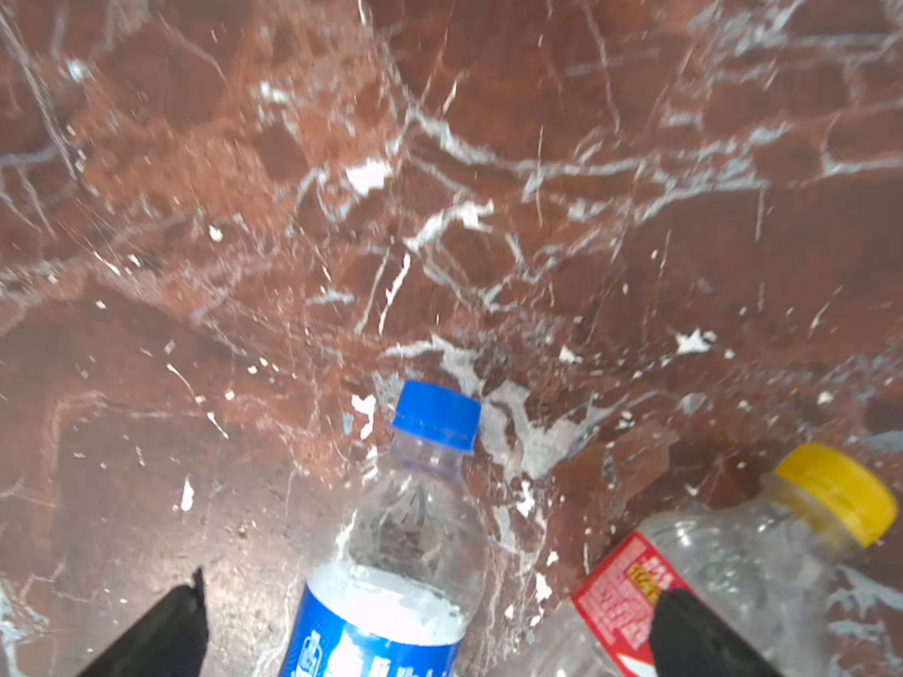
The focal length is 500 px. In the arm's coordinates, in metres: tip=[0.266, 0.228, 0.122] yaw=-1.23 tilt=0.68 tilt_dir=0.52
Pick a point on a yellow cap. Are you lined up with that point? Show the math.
Yellow cap: pixel (817, 467)
Spot straight below the gripper: (450, 531)
Gap right in the picture ~ 0.117 m
Gap up in the picture ~ 0.020 m
Picture right, in the arm's axes = (cos(yaw), sin(yaw)) = (cos(-1.23), sin(-1.23)) = (0.334, -0.942)
Picture up, in the arm's axes = (-sin(yaw), cos(yaw)) = (0.942, 0.334)
Move = gap right * picture right + gap up * picture up = 0.117 * (0.334, -0.942) + 0.020 * (0.942, 0.334) = (0.058, -0.104) m
Goal = tip + move = (0.266, 0.228) + (0.058, -0.104) = (0.324, 0.124) m
Distance to move = sqrt(0.058**2 + (-0.104)**2) = 0.119 m
Lined up (within 0.02 m)? 0.119 >= 0.02, so no
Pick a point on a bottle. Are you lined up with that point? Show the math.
Bottle: pixel (389, 606)
Spot straight below the gripper: (450, 531)
Gap right in the picture ~ -0.018 m
Gap up in the picture ~ -0.018 m
Picture right, in the arm's axes = (cos(yaw), sin(yaw)) = (cos(-1.23), sin(-1.23)) = (0.334, -0.942)
Picture up, in the arm's axes = (-sin(yaw), cos(yaw)) = (0.942, 0.334)
Move = gap right * picture right + gap up * picture up = -0.018 * (0.334, -0.942) + (-0.018) * (0.942, 0.334) = (-0.023, 0.011) m
Goal = tip + move = (0.266, 0.228) + (-0.023, 0.011) = (0.243, 0.239) m
Distance to move = sqrt((-0.023)**2 + 0.011**2) = 0.025 m
Lined up (within 0.02 m)? 0.025 >= 0.02, so no
